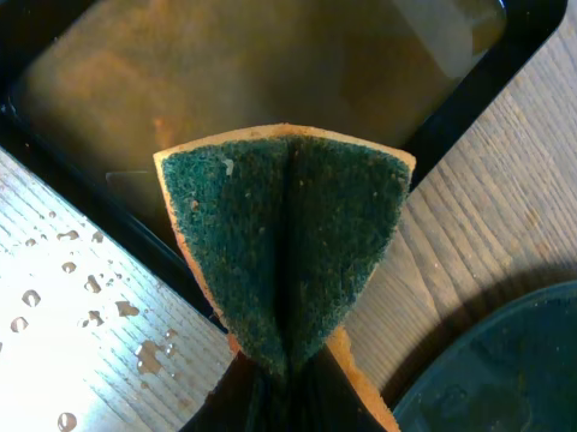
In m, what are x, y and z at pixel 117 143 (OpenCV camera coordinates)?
(-0.089, -0.038, 0.202)

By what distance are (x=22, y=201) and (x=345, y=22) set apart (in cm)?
20.1

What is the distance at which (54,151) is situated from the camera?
194 mm

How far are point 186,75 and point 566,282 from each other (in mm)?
294

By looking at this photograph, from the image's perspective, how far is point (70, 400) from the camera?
0.213 m

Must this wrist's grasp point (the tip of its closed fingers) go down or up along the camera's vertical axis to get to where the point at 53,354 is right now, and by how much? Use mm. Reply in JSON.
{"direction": "down", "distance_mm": 41}

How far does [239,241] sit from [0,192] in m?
0.182

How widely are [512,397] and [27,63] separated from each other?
37.4 cm

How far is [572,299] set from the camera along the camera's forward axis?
0.291 m

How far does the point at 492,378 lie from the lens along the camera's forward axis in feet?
0.924

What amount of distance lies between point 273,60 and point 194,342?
0.168 metres

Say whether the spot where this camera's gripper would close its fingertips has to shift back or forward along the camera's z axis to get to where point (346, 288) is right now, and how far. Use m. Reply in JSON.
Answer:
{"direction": "back", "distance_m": 0.021}

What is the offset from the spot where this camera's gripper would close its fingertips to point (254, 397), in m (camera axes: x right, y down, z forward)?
(-0.004, -0.003, -0.030)

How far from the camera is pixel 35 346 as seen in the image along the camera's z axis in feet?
0.673

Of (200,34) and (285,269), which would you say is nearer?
(285,269)

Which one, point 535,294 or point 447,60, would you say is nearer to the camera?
point 447,60

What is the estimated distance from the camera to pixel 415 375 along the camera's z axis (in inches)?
10.66

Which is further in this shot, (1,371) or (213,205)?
(1,371)

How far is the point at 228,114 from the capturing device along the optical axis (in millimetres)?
215

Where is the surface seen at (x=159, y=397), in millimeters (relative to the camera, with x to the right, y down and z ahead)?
(-76, 106, 226)

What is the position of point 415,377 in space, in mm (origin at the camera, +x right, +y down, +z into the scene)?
(88, 112, 270)

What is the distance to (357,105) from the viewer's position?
233 mm

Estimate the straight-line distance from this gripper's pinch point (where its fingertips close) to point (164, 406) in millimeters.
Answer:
169

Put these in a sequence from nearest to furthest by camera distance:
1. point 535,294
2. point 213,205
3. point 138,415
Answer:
point 213,205 → point 138,415 → point 535,294

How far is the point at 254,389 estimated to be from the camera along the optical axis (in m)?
0.067

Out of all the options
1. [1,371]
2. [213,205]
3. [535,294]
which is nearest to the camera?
[213,205]

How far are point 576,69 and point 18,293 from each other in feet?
1.262
